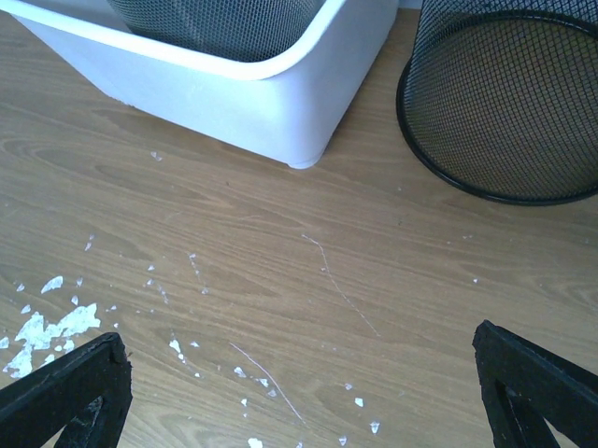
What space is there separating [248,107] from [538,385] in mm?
244

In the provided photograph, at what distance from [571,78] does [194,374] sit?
1.506 ft

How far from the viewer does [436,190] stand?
346 mm

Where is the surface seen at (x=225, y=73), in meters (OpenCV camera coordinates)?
(-0.045, -0.091, 0.218)

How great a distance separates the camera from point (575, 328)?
11.17 inches

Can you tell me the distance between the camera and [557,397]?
64 mm

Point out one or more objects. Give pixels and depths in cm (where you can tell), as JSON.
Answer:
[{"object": "white bin", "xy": [234, 84], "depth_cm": 23.7}, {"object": "grey mesh basket", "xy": [225, 22]}, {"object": "black mesh bin", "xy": [505, 104]}]

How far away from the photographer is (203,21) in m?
0.268

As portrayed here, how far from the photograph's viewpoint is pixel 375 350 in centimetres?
30.4

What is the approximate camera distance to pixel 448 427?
27.5 cm

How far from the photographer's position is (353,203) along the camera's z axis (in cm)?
35.6

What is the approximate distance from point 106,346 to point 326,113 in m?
0.272

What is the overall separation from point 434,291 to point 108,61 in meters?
0.330

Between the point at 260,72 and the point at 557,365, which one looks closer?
the point at 557,365

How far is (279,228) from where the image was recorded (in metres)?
0.360

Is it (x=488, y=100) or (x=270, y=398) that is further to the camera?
(x=488, y=100)

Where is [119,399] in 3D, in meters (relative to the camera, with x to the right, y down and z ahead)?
(-0.045, 0.043, 0.090)

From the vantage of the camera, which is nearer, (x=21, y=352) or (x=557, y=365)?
(x=557, y=365)
